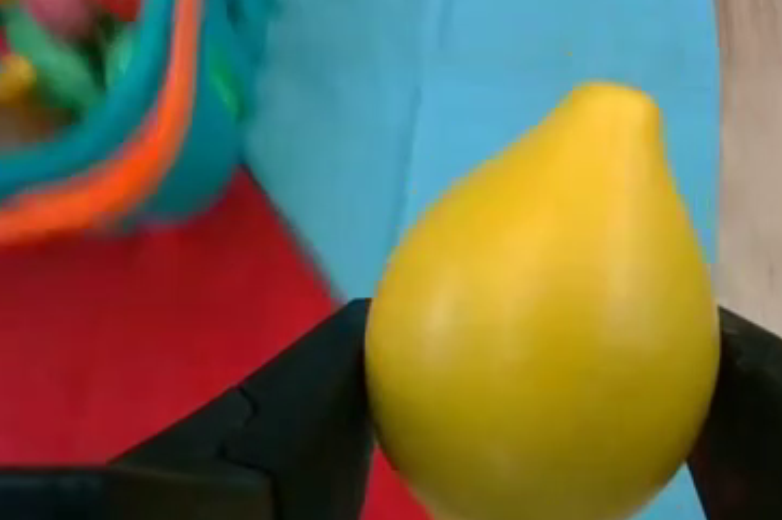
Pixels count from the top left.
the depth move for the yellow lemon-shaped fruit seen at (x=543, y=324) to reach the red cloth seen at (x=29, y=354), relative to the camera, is farther
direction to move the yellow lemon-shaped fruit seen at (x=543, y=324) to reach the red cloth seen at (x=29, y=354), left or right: left
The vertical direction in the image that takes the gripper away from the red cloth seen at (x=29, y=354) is up.
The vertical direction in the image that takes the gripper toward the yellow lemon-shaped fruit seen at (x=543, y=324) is up.
